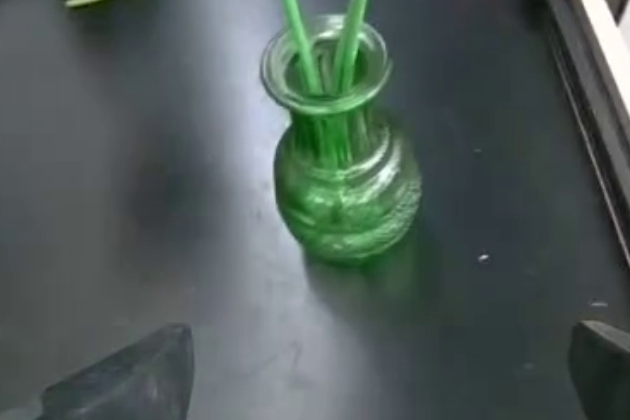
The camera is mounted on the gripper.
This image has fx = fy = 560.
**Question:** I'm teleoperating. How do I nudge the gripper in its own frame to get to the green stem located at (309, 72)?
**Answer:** left by 23 mm, up by 45 mm, forward by 133 mm

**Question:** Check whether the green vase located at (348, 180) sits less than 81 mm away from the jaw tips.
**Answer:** no

